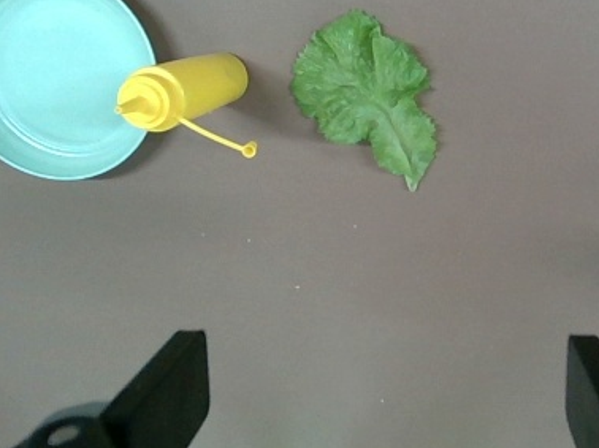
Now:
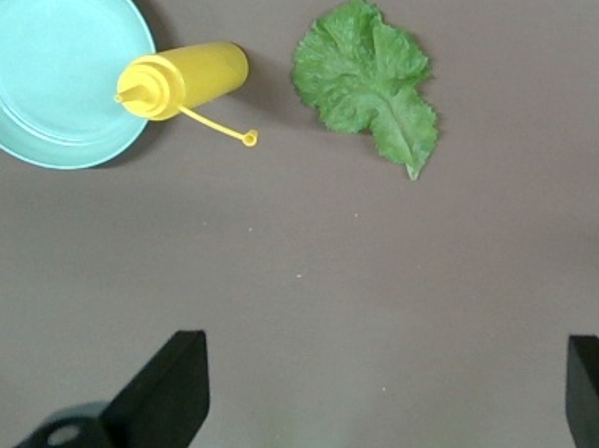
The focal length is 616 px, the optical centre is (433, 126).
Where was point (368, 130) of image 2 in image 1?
[367, 141]
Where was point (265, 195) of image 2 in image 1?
[264, 206]
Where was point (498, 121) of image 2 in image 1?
[496, 132]
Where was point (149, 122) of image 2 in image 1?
[149, 133]
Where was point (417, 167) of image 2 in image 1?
[416, 178]
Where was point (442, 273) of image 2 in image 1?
[441, 284]
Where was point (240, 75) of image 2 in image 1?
[239, 86]
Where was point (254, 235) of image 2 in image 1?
[253, 246]
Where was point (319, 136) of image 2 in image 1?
[318, 148]
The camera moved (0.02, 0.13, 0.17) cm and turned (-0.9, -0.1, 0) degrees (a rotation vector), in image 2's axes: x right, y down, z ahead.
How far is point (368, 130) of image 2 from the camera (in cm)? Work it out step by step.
In image 1: (367, 141)
Lens distortion: small
Without the rotation = (367, 141) rotated by (0.9, 0.1, 0) degrees = (368, 131)
Parallax in y = 131 - 130 = 1 px, too small to triangulate
Depth by eye ~ 57.7 cm
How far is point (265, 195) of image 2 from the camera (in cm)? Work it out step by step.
In image 1: (264, 206)
Lens distortion: small
Without the rotation = (264, 206) rotated by (0.9, 0.1, 0) degrees = (265, 196)
Parallax in y = 196 - 195 = 1 px, too small to triangulate
Depth by eye ~ 59.6 cm
